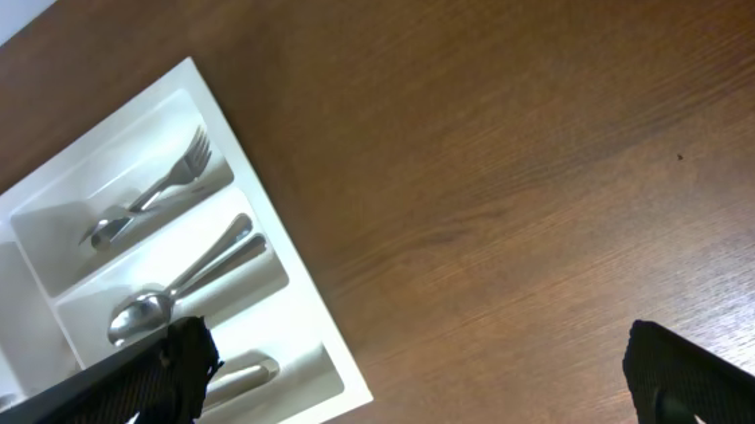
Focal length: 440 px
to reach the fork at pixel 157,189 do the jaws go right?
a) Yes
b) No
b
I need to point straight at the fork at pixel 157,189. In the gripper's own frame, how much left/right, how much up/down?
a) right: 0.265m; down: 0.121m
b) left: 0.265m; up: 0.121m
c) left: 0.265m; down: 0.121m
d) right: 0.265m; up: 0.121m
c
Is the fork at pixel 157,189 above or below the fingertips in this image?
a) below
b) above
b
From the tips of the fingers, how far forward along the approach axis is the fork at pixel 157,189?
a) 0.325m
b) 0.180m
a
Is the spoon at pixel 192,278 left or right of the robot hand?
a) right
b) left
b
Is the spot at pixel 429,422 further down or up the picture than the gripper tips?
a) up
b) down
b
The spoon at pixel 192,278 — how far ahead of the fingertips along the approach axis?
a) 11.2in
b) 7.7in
a
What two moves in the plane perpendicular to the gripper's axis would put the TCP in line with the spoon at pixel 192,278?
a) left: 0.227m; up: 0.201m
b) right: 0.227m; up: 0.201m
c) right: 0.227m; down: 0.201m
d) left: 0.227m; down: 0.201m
d
